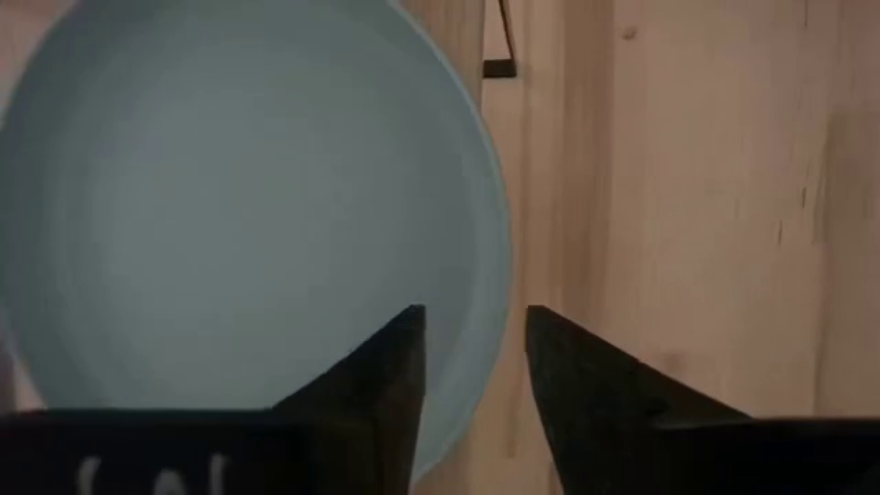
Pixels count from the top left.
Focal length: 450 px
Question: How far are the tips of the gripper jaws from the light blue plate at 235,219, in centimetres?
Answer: 9.8 cm.

